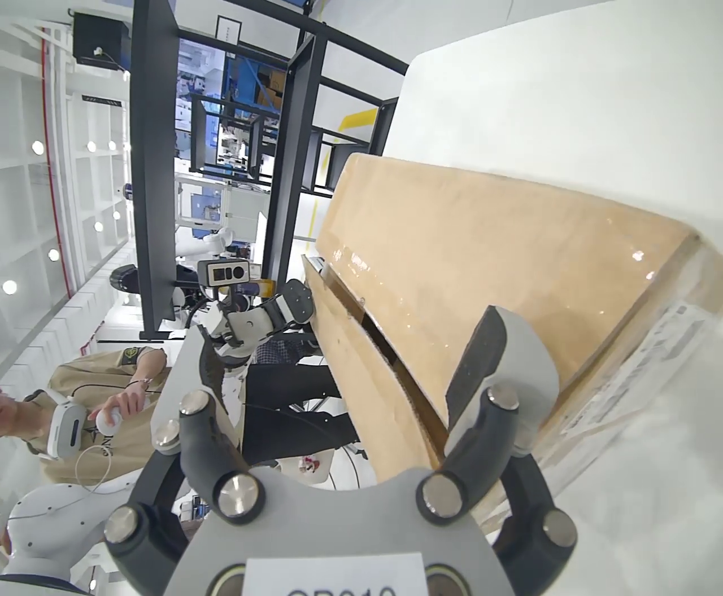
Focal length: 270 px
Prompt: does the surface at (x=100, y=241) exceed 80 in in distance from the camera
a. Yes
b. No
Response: a.

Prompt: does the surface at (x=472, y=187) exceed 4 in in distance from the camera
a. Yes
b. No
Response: a.

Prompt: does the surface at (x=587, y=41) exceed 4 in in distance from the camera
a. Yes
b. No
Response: a.

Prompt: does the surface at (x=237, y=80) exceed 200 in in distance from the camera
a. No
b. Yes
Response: a.

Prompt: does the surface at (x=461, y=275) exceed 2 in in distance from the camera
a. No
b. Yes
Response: b.

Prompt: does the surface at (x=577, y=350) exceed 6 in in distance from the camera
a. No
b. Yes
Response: a.

